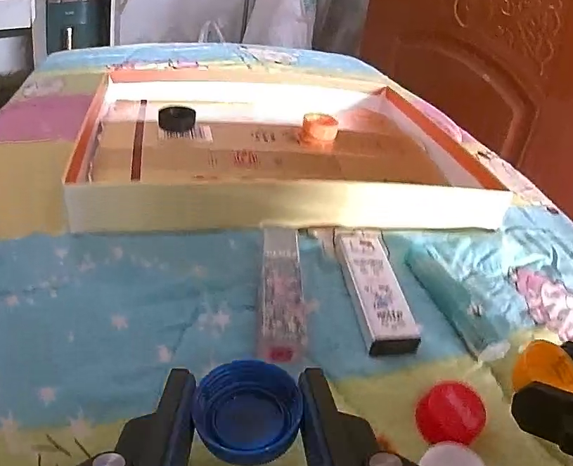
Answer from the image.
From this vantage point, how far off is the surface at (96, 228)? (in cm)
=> 22.5 centimeters
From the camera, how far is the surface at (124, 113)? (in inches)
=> 14.2 inches
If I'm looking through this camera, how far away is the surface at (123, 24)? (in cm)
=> 180.1 centimeters
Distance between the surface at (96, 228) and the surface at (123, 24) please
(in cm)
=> 198.7 centimeters
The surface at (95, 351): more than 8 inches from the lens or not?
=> no
